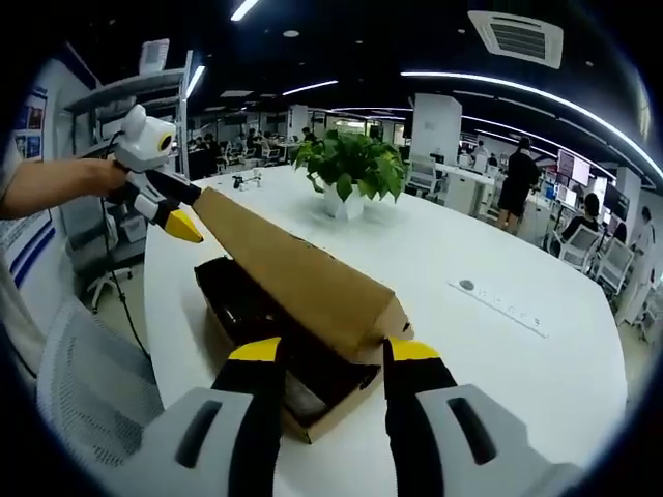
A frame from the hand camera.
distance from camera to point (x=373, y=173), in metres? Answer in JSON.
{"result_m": 0.622}

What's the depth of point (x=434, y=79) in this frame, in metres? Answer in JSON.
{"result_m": 3.382}

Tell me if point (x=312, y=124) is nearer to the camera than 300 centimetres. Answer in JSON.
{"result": false}

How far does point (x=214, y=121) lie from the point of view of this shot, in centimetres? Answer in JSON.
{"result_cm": 517.1}

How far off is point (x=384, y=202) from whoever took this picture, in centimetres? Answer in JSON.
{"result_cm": 94.0}

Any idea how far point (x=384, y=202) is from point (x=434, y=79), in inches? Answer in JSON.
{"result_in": 185.0}

